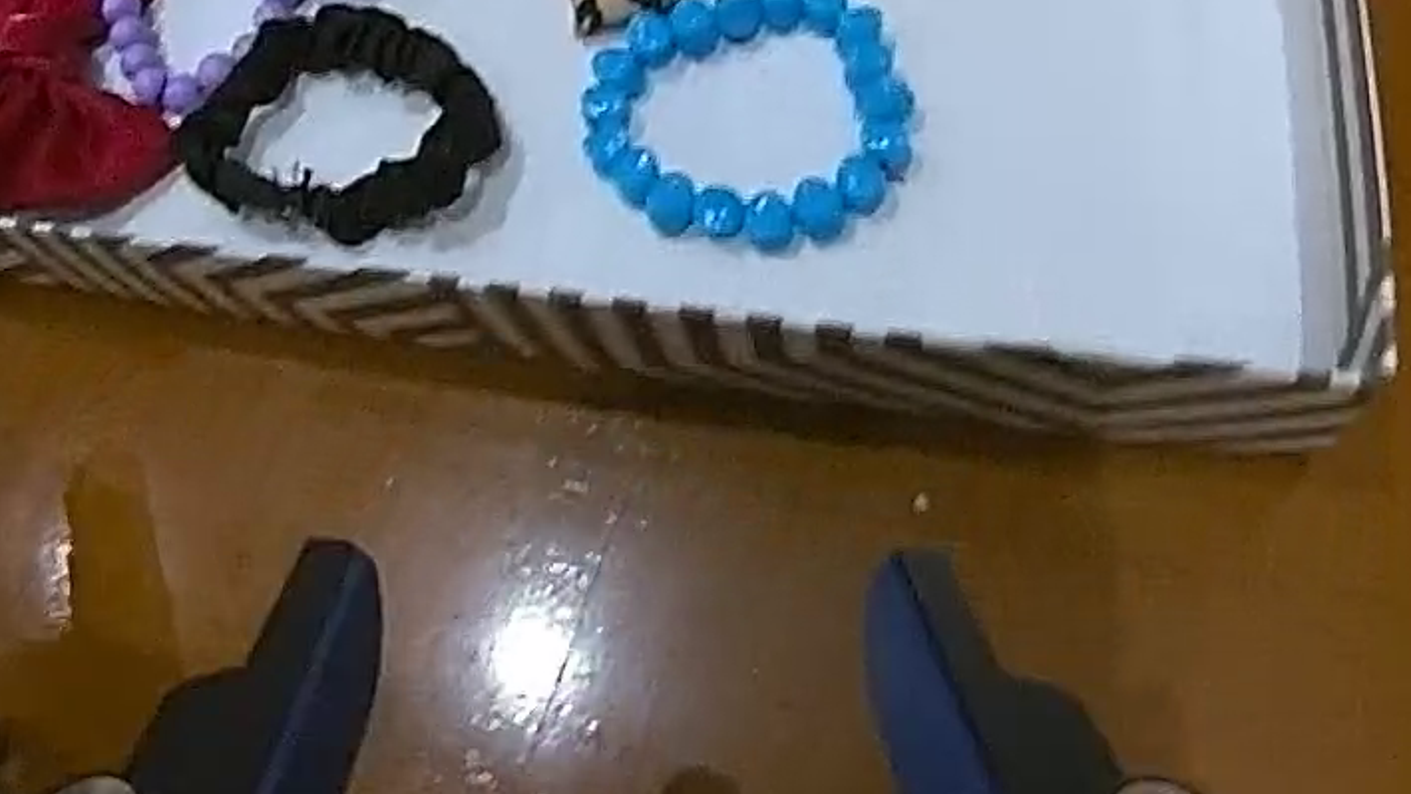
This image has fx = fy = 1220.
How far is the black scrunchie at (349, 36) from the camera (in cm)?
25.1
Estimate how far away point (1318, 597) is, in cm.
17.2
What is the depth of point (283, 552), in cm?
21.6
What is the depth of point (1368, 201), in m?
0.17
